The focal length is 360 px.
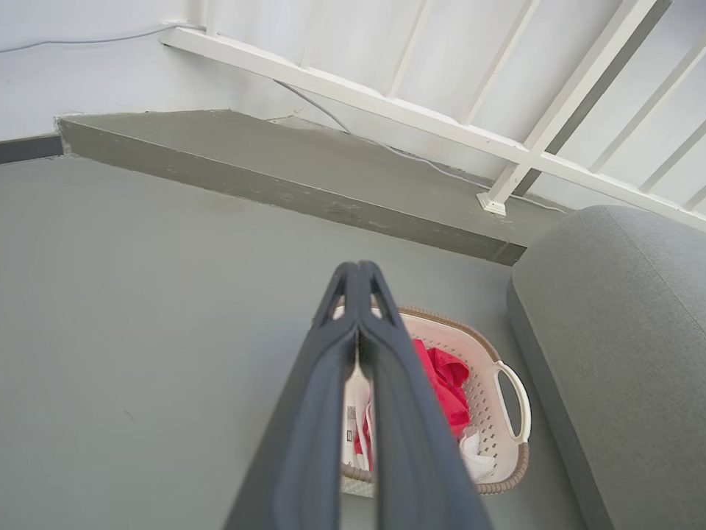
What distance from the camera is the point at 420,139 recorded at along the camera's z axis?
1.075 meters

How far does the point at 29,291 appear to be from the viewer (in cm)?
48.3

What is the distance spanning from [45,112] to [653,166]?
4.707 ft

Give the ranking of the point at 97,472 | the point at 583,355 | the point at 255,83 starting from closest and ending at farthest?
the point at 97,472 < the point at 583,355 < the point at 255,83

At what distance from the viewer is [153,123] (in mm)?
719

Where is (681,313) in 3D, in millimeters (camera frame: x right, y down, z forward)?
(418, 63, 454)

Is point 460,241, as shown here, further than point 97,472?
Yes

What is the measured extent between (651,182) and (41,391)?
1.369 metres

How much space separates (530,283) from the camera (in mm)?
677

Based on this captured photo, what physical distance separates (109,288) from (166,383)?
18.1cm

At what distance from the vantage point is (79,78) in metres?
0.600

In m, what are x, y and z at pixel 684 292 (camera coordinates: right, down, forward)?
(0.439, 0.037, 0.471)

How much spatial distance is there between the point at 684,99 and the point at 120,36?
1.253m

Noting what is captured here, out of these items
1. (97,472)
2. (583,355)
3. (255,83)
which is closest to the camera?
(97,472)

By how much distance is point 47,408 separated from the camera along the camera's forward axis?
0.406 metres

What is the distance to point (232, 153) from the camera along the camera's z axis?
74.9cm

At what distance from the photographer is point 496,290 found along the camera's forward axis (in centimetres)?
86.5

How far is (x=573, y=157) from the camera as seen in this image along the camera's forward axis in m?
1.087

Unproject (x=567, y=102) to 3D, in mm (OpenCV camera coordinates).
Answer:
(481, -364, 793)

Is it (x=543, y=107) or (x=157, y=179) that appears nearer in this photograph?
(x=157, y=179)

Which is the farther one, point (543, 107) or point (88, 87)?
point (543, 107)

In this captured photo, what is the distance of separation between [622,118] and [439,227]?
0.665 meters

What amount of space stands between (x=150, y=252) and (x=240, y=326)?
0.207 m
